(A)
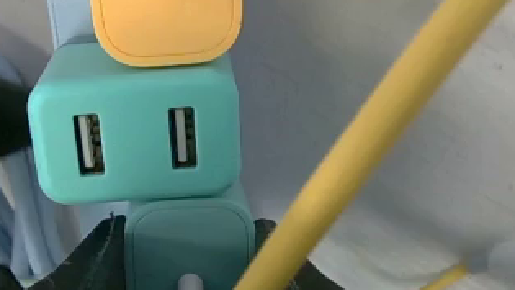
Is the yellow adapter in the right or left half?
left
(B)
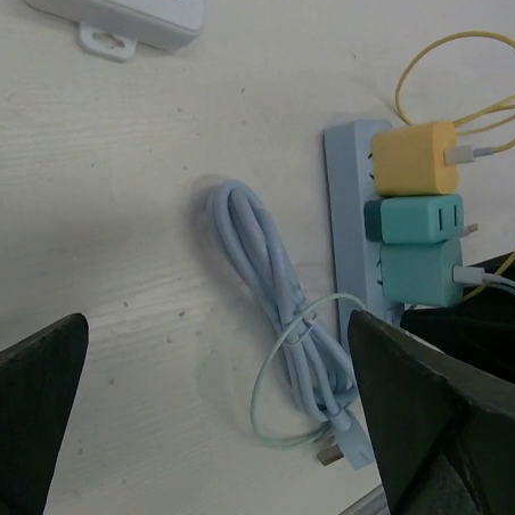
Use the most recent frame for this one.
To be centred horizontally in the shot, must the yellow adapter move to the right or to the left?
left
